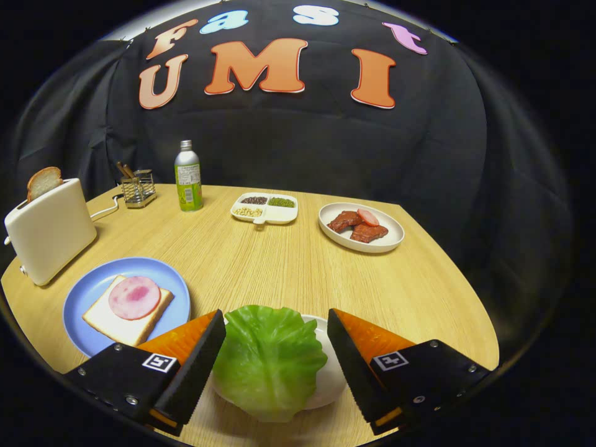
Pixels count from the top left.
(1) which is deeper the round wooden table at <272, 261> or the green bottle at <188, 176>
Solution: The green bottle, I'd say.
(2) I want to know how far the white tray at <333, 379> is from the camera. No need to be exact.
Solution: I'd say 6 inches.
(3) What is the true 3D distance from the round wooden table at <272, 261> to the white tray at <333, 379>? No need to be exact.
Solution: That's roughly 9 inches.
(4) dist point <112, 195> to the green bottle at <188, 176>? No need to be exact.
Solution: Estimated: 17 inches.
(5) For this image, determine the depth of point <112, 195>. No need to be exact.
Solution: Looks like 20 inches.
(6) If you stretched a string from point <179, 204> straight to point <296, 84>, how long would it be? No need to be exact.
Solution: It comes to 23 inches.
